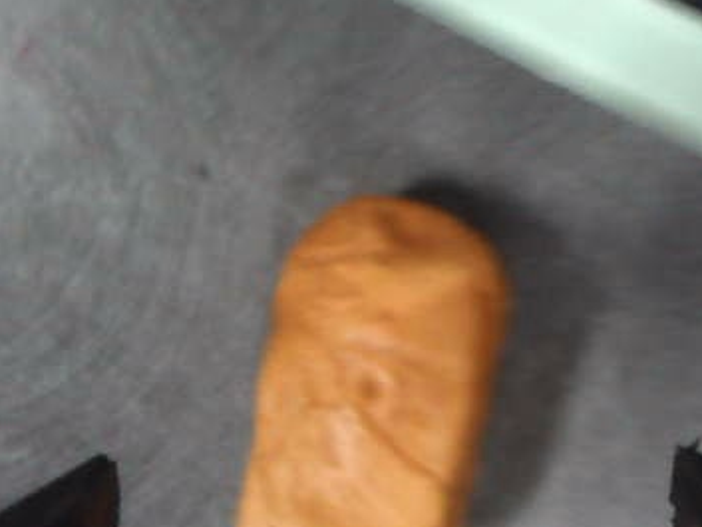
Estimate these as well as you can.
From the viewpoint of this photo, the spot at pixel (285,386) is 187 mm away.
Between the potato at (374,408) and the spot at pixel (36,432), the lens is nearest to the potato at (374,408).
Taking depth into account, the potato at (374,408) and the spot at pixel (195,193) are 96 mm apart.
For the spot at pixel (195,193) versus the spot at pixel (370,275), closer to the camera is the spot at pixel (370,275).
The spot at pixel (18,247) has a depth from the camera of 267 mm.
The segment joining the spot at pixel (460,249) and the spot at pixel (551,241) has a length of 38 mm.
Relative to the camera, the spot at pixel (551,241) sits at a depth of 216 mm.
